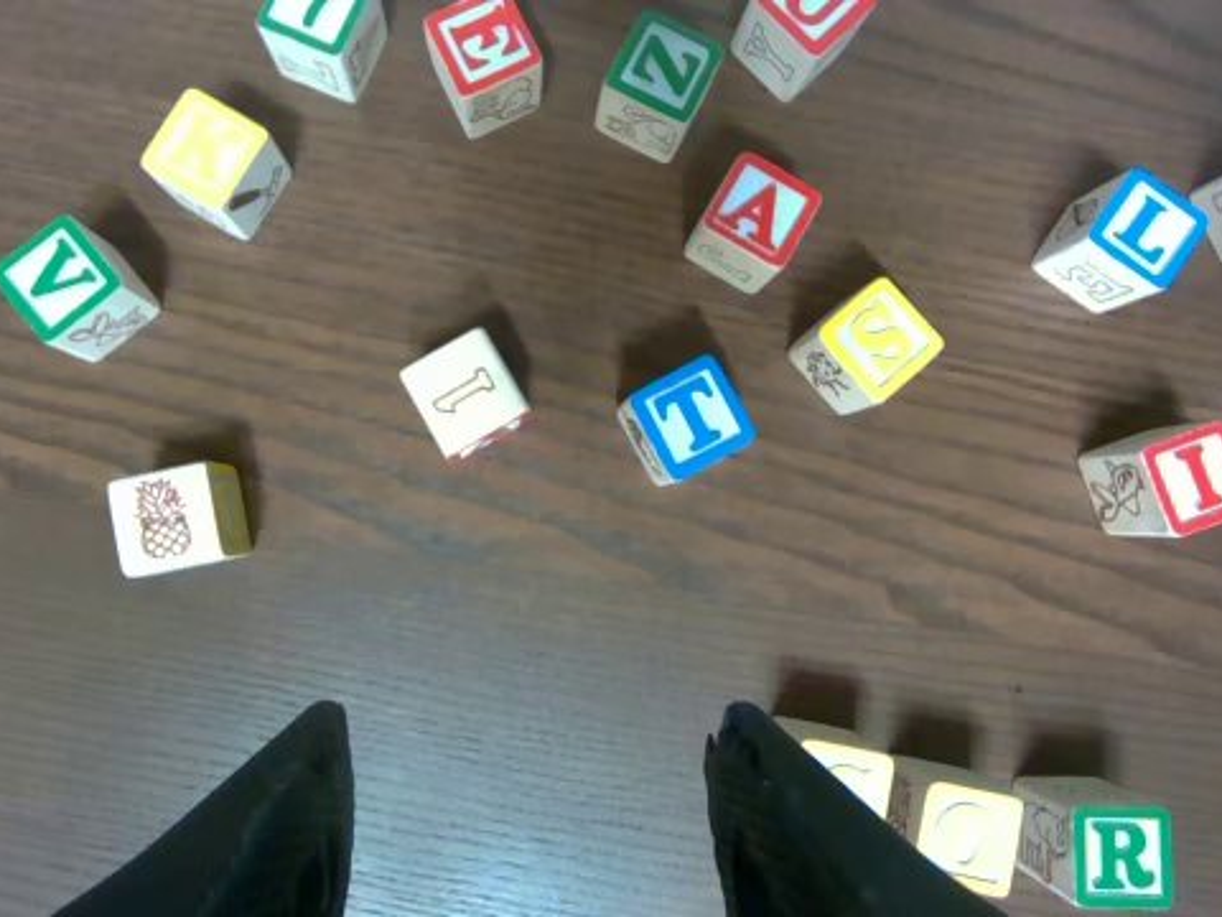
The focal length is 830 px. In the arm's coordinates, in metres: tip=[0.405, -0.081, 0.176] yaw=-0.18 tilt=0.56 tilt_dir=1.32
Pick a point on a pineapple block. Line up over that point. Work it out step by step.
Pineapple block: pixel (176, 505)
Going straight down, the gripper lands at: (495, 618)
Gap right in the image: about -0.096 m
Gap up in the image: about 0.034 m
Image right, in the arm's axes = (cos(yaw), sin(yaw)) = (cos(-0.18), sin(-0.18)) = (0.984, -0.179)
Image up, in the arm's axes = (-sin(yaw), cos(yaw)) = (0.179, 0.984)
Move = gap right * image right + gap up * image up = -0.096 * (0.984, -0.179) + 0.034 * (0.179, 0.984) = (-0.088, 0.051) m
Goal = tip + move = (0.405, -0.081) + (-0.088, 0.051) = (0.317, -0.030) m
Distance to move = sqrt((-0.088)^2 + 0.051^2) = 0.102 m
Lined up to begin with (within 0.02 m)? 0.102 >= 0.02, so no
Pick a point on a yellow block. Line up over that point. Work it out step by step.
Yellow block: pixel (204, 149)
Going straight down, the gripper lands at: (495, 618)
Gap right in the image: about -0.093 m
Gap up in the image: about 0.145 m
Image right, in the arm's axes = (cos(yaw), sin(yaw)) = (cos(-0.18), sin(-0.18)) = (0.984, -0.179)
Image up, in the arm's axes = (-sin(yaw), cos(yaw)) = (0.179, 0.984)
Move = gap right * image right + gap up * image up = -0.093 * (0.984, -0.179) + 0.145 * (0.179, 0.984) = (-0.066, 0.159) m
Goal = tip + move = (0.405, -0.081) + (-0.066, 0.159) = (0.339, 0.078) m
Distance to move = sqrt((-0.066)^2 + 0.159^2) = 0.172 m
Lined up to begin with (within 0.02 m)? 0.172 >= 0.02, so no
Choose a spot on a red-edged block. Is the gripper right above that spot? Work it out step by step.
Red-edged block: pixel (1195, 462)
Going straight down, the gripper lands at: (495, 618)
Gap right in the image: about 0.218 m
Gap up in the image: about 0.053 m
Image right, in the arm's axes = (cos(yaw), sin(yaw)) = (cos(-0.18), sin(-0.18)) = (0.984, -0.179)
Image up, in the arm's axes = (-sin(yaw), cos(yaw)) = (0.179, 0.984)
Move = gap right * image right + gap up * image up = 0.218 * (0.984, -0.179) + 0.053 * (0.179, 0.984) = (0.224, 0.013) m
Goal = tip + move = (0.405, -0.081) + (0.224, 0.013) = (0.629, -0.068) m
Distance to move = sqrt(0.224^2 + 0.013^2) = 0.224 m
Lined up (within 0.02 m)? 0.224 >= 0.02, so no
